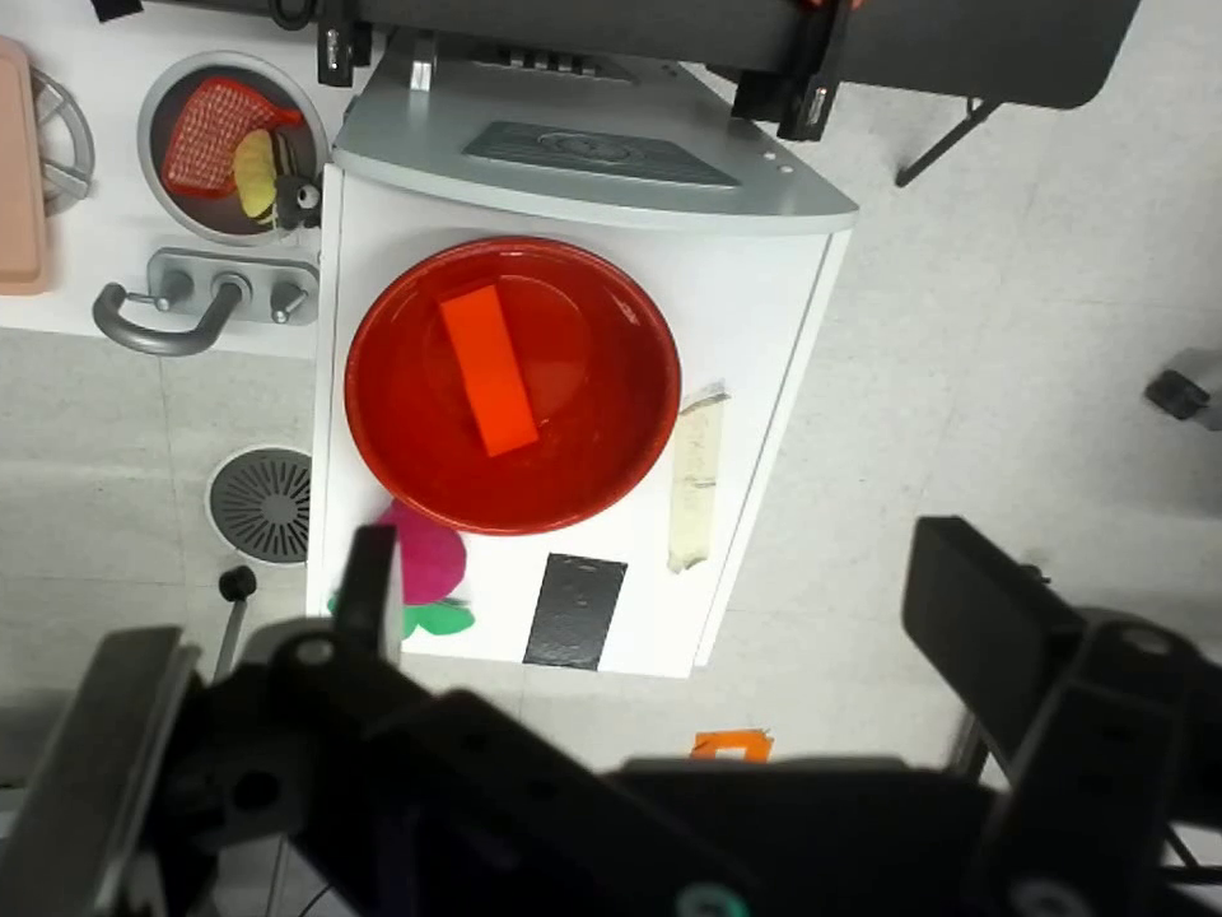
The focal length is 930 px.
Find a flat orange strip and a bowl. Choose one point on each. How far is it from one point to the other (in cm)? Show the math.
Flat orange strip: pixel (490, 371), depth ≈ 47.2 cm
Bowl: pixel (600, 420), depth ≈ 48.4 cm
Difference across the image ≈ 6.2 cm
Depth difference = 48.4 − 47.2 = 1.2 cm
Straight-line distance = √(difference across the image² + depth difference²) = √(6.2² + 1.2²) = 6.3 cm
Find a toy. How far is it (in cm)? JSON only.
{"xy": [430, 562], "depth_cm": 50.8}
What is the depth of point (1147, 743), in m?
0.090
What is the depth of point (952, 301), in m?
1.369
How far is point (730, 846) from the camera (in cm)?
8.3
